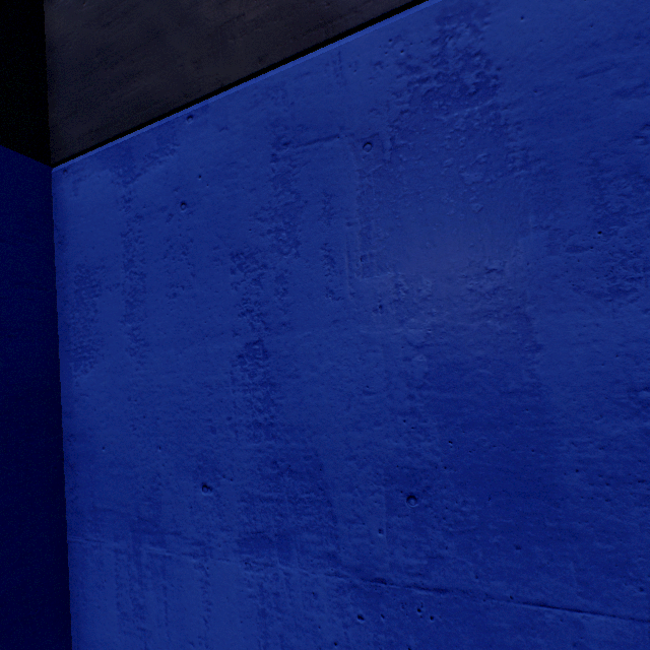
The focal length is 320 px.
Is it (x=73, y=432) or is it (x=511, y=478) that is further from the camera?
(x=73, y=432)

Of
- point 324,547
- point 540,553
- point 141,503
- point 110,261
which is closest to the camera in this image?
point 540,553

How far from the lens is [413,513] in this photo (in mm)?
1321

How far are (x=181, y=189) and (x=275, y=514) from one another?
1.76 m

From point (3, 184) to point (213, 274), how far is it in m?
1.48

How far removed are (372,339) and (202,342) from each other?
35.7 inches

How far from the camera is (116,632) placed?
185 cm

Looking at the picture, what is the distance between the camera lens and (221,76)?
174 cm

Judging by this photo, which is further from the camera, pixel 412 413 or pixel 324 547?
pixel 324 547

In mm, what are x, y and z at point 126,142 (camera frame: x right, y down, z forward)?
(-1203, -1104, 1969)

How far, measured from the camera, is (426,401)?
4.33ft

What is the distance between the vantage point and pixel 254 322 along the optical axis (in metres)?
1.61

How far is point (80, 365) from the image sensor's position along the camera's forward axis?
204 cm

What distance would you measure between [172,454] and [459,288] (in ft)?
5.48

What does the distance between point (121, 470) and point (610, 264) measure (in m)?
2.53

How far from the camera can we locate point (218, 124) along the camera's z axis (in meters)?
1.73

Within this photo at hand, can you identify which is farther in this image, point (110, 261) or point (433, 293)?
point (110, 261)

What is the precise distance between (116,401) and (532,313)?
218cm

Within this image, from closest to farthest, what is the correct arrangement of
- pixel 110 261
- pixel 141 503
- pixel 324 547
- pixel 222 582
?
1. pixel 324 547
2. pixel 222 582
3. pixel 141 503
4. pixel 110 261

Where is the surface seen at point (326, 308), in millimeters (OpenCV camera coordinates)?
(7, -76, 1483)

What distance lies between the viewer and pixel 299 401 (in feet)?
4.97

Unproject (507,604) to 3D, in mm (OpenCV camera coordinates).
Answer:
(672, 1031, 1197)

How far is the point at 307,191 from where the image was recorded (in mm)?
1539
